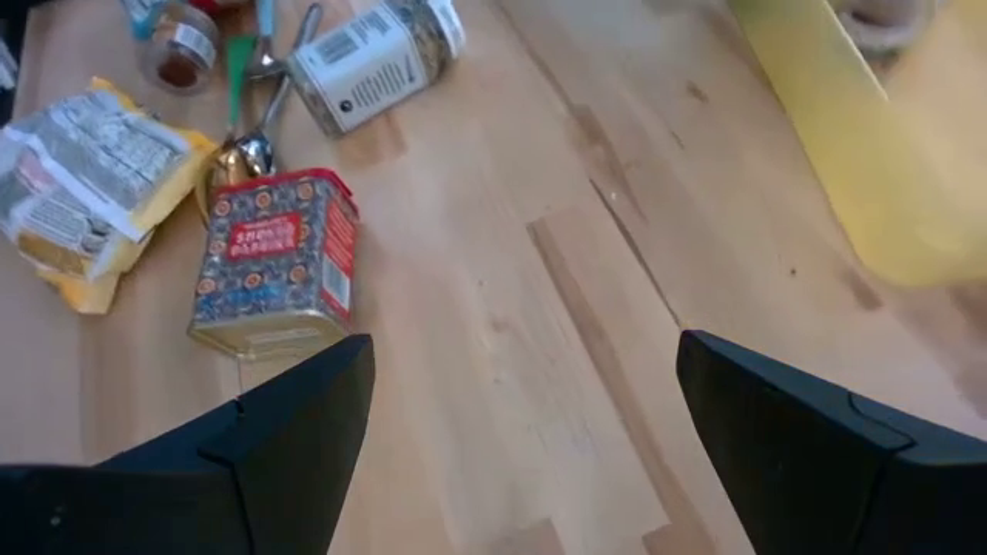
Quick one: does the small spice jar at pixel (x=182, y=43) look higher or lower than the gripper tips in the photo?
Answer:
higher
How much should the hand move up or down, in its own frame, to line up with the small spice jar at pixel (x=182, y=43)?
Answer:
up 8.3 centimetres
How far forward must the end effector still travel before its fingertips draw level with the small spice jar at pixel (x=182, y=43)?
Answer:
27.2 centimetres
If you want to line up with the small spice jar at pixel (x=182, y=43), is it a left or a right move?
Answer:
left
